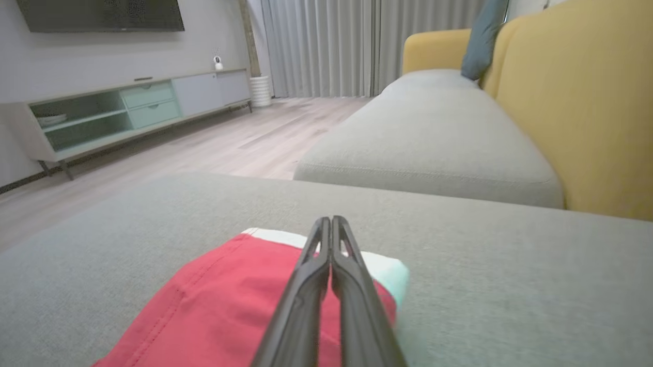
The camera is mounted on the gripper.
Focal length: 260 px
Input: Give the depth of the surface at <103, 101> relative to the camera. Report lengths in meters. Use a full sentence.
Output: The camera is separated from the surface at <103, 101> by 1.78 m.
Input: From where this photo was taken, how far away is the surface at <449, 192>, in meters? Use a full sentence.
Output: The range from the camera to the surface at <449, 192> is 0.48 m.
Input: At what distance from the camera does the surface at <386, 13> appear, in meters? Use a full sentence.
Output: The estimated depth of the surface at <386, 13> from the camera is 3.20 m.
Input: Going by depth from the camera, is the surface at <190, 23> the nearer one relative to the surface at <118, 38>? (yes/no)
Output: No
Input: Along the viewing direction, how far away is the surface at <301, 121>, in meters? Use a full sentence.
Output: The camera's distance to the surface at <301, 121> comes out to 2.54 m.
Input: In this picture, how far from the camera is the surface at <326, 112>, in meters? Use a full sentence.
Output: Along the camera's viewing axis, the surface at <326, 112> is 2.83 m out.
Input: How far does the surface at <386, 13> sit from the surface at <326, 112>, in meters? Use a full sentence.
Output: The distance of the surface at <326, 112> from the surface at <386, 13> is about 1.53 m.
